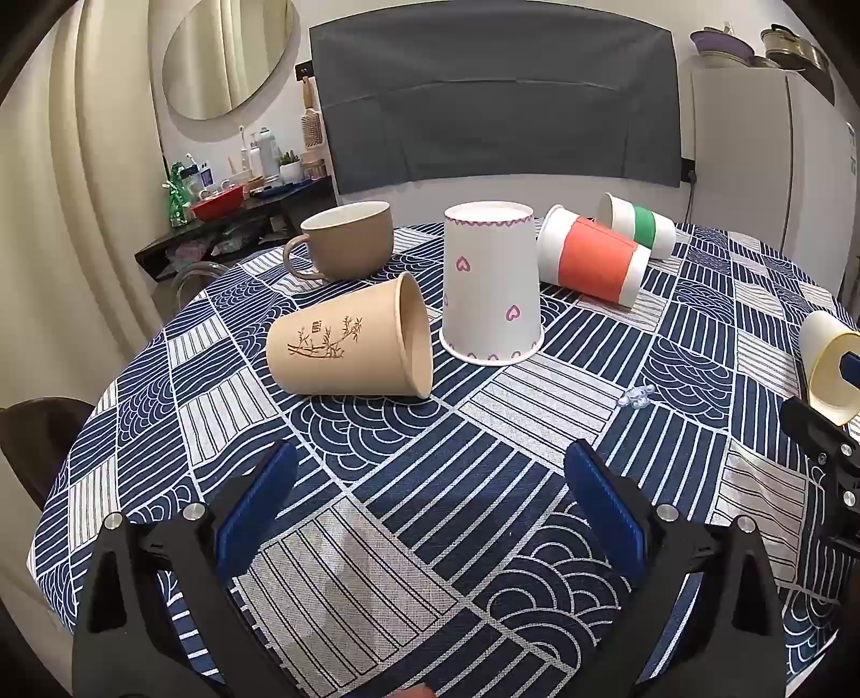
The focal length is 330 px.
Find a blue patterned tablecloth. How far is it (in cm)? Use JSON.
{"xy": [430, 430], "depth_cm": 17.4}
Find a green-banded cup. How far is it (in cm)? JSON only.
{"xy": [640, 226], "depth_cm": 29.2}
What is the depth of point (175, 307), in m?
0.773
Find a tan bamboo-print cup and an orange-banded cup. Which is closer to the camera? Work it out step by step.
Tan bamboo-print cup: at (350, 349), depth ≈ 16.0 cm
Orange-banded cup: at (592, 261), depth ≈ 23.1 cm
Compare the depths: 16.0 < 23.1
Answer: tan bamboo-print cup
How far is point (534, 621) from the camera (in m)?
0.088
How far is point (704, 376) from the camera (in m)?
0.171
